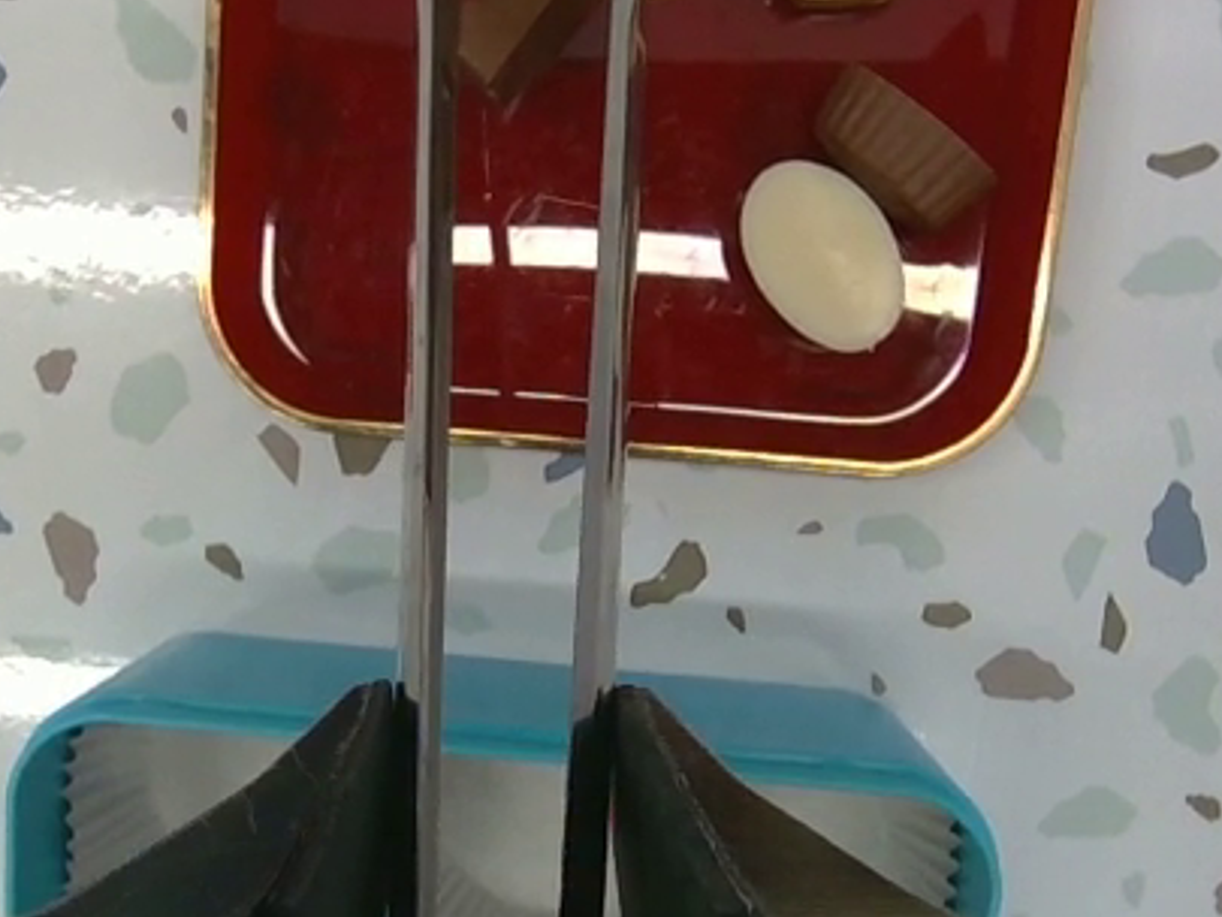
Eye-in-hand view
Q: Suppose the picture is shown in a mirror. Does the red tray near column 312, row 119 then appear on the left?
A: no
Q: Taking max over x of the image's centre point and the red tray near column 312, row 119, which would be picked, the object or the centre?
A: the centre
